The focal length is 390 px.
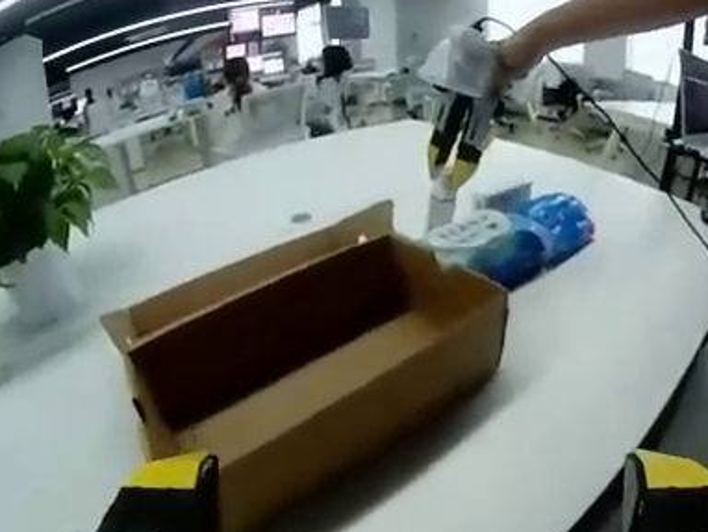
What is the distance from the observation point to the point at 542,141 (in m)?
3.66

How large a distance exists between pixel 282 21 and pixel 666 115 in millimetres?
3174

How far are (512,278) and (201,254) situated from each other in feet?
1.56

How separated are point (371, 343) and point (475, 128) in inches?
10.53

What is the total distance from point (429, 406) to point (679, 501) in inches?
9.26

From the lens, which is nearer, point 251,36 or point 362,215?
point 362,215

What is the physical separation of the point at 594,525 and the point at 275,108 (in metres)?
2.25

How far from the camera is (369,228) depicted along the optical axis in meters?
0.46

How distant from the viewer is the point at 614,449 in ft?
0.79

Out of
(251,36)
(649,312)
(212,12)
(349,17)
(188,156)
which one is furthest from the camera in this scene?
(212,12)

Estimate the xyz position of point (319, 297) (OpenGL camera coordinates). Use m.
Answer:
(-0.033, -0.030, -0.379)

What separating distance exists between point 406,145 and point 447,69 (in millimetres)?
703

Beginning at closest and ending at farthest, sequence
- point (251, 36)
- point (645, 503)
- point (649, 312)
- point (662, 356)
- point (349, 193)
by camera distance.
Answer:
point (645, 503) → point (662, 356) → point (649, 312) → point (349, 193) → point (251, 36)

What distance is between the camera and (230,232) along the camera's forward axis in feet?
2.21

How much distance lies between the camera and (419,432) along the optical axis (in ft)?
0.97

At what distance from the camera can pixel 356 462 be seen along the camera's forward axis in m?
0.26

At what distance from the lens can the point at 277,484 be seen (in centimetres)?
22.2

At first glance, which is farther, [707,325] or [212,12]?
[212,12]

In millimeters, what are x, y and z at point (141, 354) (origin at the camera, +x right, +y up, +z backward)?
(-183, -71, -293)

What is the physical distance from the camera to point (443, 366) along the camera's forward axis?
0.28 meters

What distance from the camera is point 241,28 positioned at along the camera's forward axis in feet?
9.52

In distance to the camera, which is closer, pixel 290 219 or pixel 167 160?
pixel 290 219

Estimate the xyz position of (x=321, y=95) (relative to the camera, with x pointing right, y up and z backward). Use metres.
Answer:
(-0.257, 1.187, -2.564)
